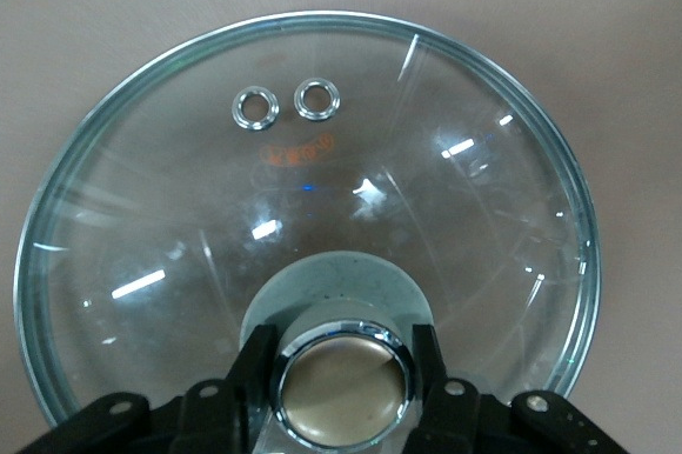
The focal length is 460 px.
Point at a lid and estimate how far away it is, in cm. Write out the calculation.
Pixel: (421, 162)
Opposite edges: (27, 224), (589, 197)
Size in pixels = √((589 − 27)² + (224 − 197)²) = 563 px
Actual size ≈ 23.7 cm
Depth = focal length × actual size ÷ size in pixels = 460 × 23.7 ÷ 563 = 19.4 cm
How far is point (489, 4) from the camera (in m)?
0.19
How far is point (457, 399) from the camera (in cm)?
11.1
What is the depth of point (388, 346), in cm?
14.0
